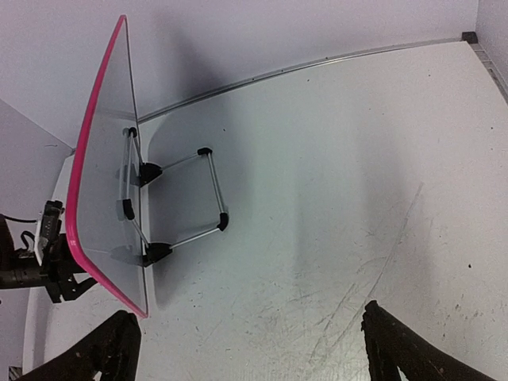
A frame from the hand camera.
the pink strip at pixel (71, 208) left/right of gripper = Left
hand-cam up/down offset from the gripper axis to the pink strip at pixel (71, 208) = Up: 0.019 m
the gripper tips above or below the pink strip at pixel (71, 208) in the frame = Below
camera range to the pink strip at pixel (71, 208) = 0.134 m
